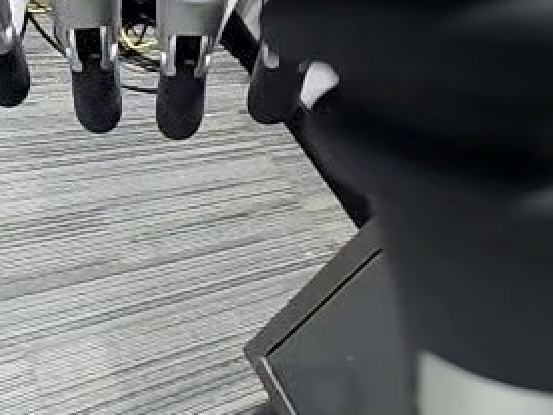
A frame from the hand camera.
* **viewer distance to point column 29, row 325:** 65.5 centimetres
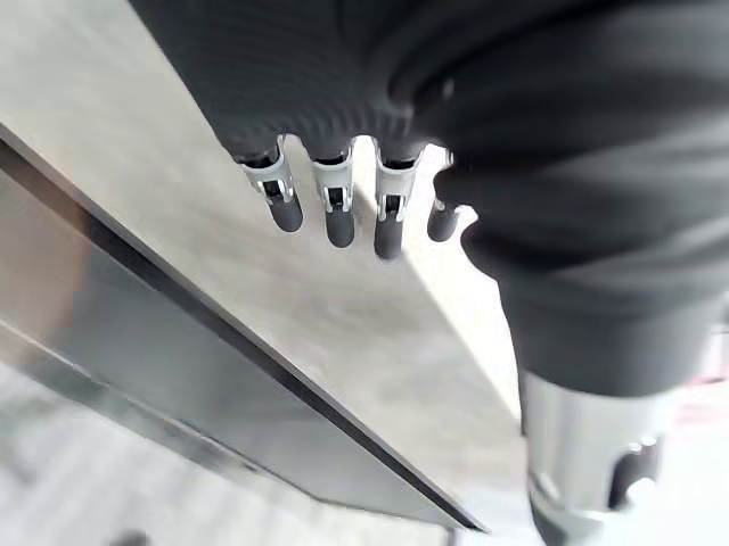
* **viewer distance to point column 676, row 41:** 3.9 centimetres
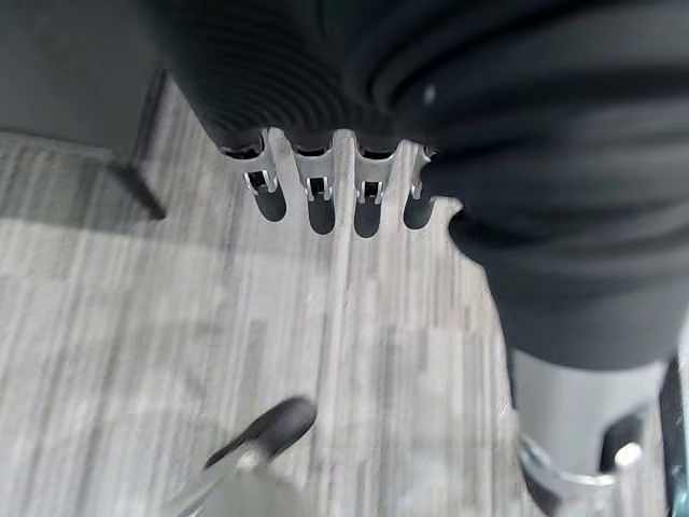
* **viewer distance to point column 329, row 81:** 6.7 centimetres
